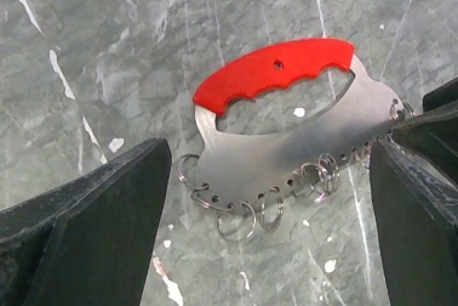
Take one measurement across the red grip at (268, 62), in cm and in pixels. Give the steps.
True span ≈ 2.8 cm
Edge pixels: (263, 47), (278, 88)
Span in the image = sqrt((278 - 263)^2 + (88 - 47)^2) = 44 px
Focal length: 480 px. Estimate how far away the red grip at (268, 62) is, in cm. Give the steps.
Depth = focal length * true span / span in the image = 480 * 2.8 / 44 = 30.5 cm
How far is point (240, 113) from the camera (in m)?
0.289
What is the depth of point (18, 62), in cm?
25.3
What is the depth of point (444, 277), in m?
0.077
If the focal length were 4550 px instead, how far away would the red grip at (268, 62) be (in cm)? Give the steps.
Depth = focal length * true span / span in the image = 4550 * 2.8 / 44 = 289.5 cm
